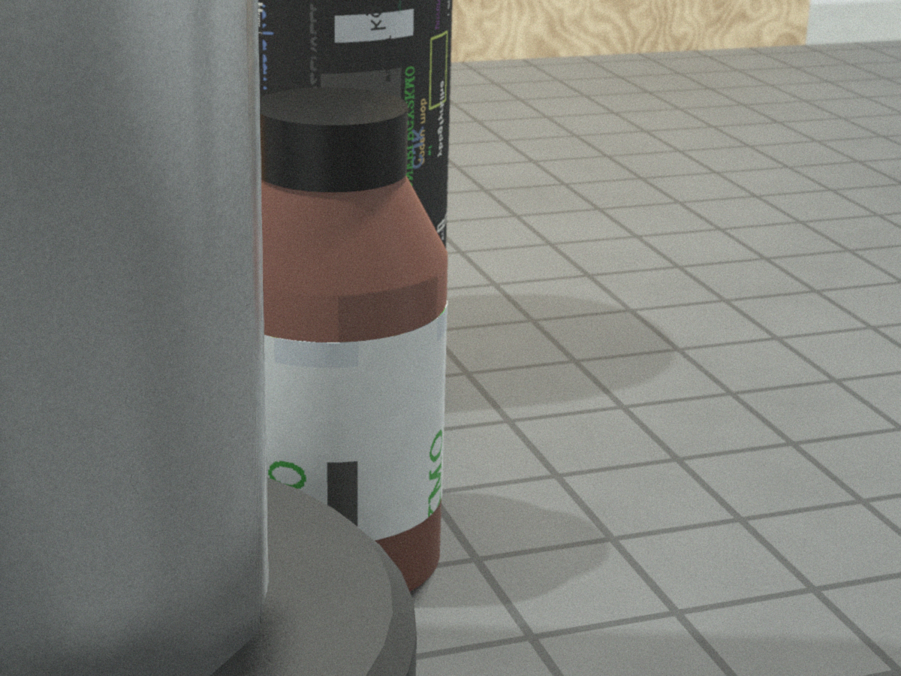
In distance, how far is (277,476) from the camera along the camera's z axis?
0.321 meters

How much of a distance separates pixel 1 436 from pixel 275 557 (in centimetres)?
7.5

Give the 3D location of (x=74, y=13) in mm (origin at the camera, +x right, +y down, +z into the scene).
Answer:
(-46, -40, 199)

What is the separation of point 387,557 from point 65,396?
3.43 inches

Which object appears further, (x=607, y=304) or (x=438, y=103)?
(x=607, y=304)

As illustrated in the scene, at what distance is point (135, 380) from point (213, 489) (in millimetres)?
25

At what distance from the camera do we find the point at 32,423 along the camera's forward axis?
21.7 cm

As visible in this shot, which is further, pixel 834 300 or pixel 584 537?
pixel 834 300

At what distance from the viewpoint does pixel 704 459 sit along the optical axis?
40.0 cm

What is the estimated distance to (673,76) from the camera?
2.585ft

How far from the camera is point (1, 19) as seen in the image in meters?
0.196

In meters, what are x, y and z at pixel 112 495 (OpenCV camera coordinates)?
(-0.047, 0.022, 0.224)

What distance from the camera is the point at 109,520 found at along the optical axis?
225mm

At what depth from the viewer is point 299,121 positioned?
0.304m

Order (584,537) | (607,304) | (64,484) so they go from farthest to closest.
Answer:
(607,304) > (584,537) > (64,484)

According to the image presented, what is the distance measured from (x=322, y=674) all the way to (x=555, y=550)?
0.116 m

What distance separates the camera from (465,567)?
0.348 m

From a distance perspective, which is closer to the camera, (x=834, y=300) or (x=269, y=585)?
(x=269, y=585)

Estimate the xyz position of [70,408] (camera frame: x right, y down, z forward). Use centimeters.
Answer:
(-5.1, 0.9, 21.7)

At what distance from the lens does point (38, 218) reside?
0.678 feet

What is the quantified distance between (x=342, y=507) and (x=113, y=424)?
0.107 metres

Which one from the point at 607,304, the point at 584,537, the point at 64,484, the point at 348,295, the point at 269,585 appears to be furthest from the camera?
the point at 607,304
